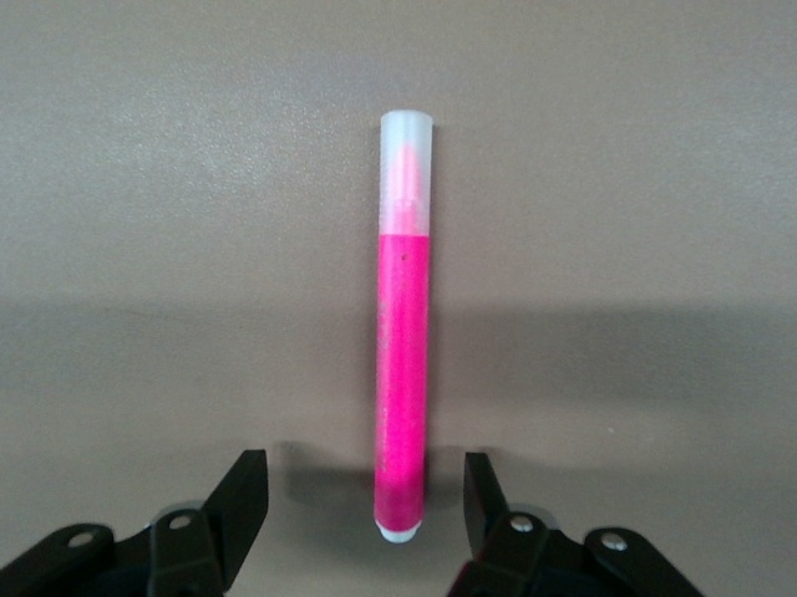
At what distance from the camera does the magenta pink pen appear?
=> 142 millimetres
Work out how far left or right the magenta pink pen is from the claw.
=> 11 millimetres to the right
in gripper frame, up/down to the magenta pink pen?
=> 64 millimetres up
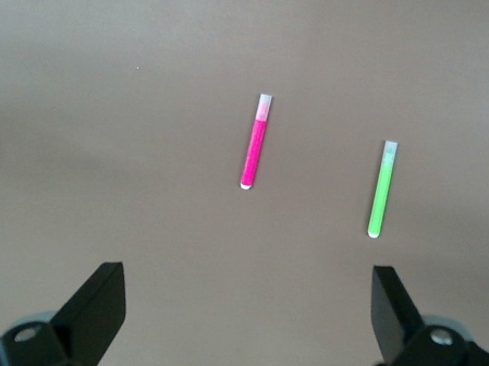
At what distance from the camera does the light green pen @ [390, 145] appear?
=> 559 millimetres
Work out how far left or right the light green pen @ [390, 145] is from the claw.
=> 160 millimetres to the right
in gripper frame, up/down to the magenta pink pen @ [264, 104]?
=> 37 millimetres up
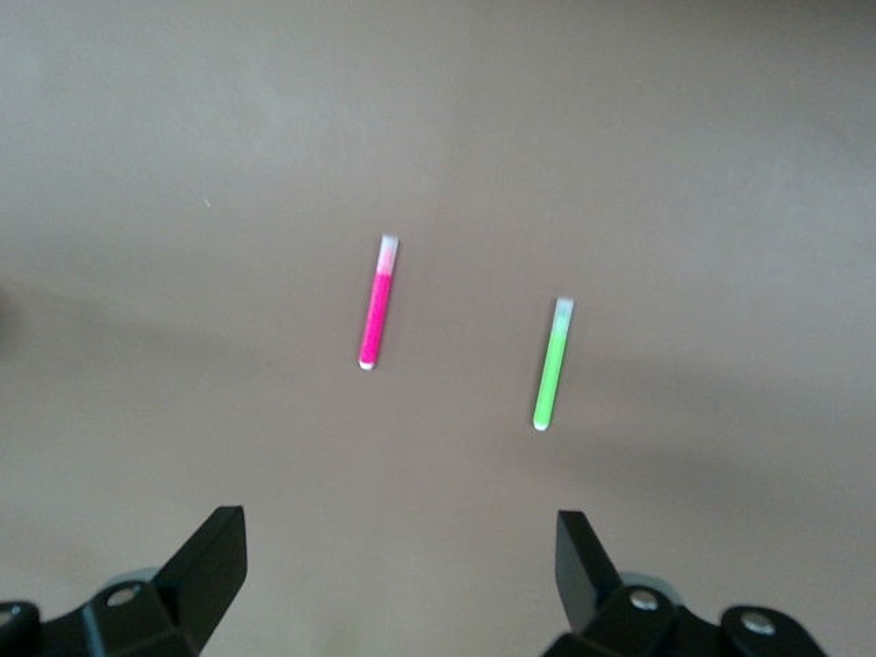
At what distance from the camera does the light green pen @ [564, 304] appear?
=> 509 millimetres
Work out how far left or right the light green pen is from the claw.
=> 132 millimetres to the right
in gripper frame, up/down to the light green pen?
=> 44 millimetres up
